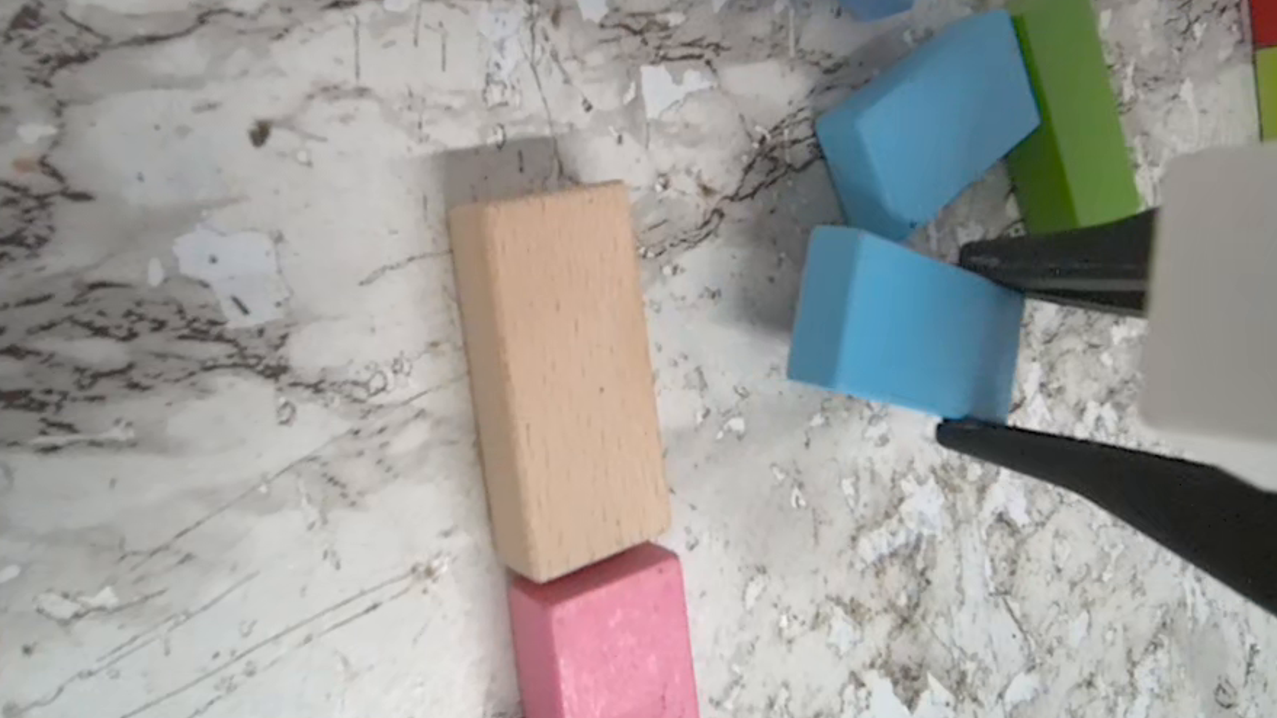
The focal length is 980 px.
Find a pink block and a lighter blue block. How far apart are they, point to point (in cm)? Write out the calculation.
Pink block: pixel (600, 631), depth ≈ 16.6 cm
Lighter blue block: pixel (930, 128), depth ≈ 21.5 cm
Difference in the image plane ≈ 11.2 cm
Depth difference = 21.5 - 16.6 = 4.9 cm
Distance = sqrt(difference in the image plane^2 + depth difference^2) = sqrt(11.2^2 + 4.9^2) = 12.2 cm
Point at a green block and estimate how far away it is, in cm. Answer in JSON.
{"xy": [1075, 183], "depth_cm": 24.2}
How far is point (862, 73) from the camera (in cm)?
22.5
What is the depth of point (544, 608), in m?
0.164
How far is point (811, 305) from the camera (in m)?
0.191
